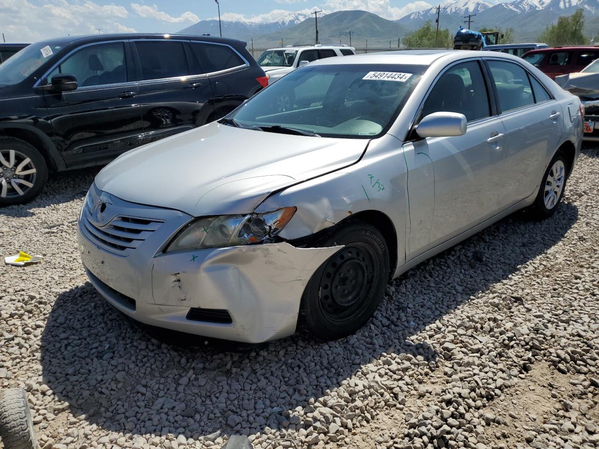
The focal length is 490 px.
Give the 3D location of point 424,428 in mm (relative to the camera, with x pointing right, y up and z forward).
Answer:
(596, -975, 2336)

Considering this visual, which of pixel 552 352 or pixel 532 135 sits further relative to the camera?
pixel 532 135

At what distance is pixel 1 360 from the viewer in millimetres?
2893

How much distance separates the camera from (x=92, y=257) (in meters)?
2.91

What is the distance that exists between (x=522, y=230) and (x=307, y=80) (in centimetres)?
261

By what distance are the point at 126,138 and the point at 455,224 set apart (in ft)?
14.7

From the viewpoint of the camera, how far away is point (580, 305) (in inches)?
136

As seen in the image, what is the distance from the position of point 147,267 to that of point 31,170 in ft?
13.5

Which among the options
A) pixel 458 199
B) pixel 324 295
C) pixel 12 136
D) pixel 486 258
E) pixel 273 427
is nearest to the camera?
pixel 273 427

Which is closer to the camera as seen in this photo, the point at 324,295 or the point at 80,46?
the point at 324,295

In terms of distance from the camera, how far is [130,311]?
274 cm

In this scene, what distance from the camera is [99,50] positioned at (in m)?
6.28

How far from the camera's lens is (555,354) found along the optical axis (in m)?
2.92

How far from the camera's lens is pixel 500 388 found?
264 cm

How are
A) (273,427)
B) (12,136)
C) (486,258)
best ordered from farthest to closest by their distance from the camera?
(12,136)
(486,258)
(273,427)

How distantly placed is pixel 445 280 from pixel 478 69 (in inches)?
68.9

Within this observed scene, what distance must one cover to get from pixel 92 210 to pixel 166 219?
0.77m

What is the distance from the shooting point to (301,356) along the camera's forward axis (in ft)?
9.45

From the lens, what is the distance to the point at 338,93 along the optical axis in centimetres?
365

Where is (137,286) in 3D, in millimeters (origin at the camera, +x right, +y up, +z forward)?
(-863, -328, 2600)

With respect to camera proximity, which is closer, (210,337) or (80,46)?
(210,337)

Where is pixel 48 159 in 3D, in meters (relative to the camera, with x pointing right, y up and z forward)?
(-3.06, 0.79, 5.95)

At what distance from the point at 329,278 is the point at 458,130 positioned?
4.13ft
